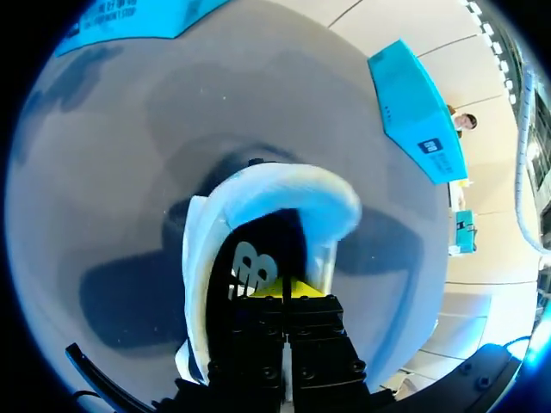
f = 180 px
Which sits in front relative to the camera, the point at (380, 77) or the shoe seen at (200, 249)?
That's the shoe seen at (200, 249).
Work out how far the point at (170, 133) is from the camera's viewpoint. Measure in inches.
About 5.2 in.
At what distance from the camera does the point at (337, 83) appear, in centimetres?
Somewhere near 25.5 cm.
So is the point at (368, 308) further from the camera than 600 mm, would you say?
Nope.
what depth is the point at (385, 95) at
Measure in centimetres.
Its depth is about 30.6 cm.
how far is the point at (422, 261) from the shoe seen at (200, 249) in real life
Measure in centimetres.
Somewhere around 50.1 cm.
